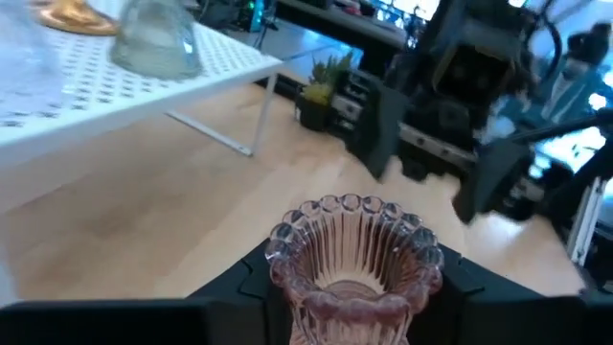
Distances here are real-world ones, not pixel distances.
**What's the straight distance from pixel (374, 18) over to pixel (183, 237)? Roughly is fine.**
1094 millimeters.

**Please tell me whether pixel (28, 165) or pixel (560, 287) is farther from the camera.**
Pixel (560, 287).

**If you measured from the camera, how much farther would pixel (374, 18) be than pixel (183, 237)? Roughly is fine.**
823 millimeters.

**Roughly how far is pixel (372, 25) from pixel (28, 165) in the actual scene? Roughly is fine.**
910 millimeters.

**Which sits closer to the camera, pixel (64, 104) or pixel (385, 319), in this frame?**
Pixel (385, 319).

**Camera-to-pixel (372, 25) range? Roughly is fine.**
940 millimeters.

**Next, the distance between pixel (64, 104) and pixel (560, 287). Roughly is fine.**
591 millimeters.

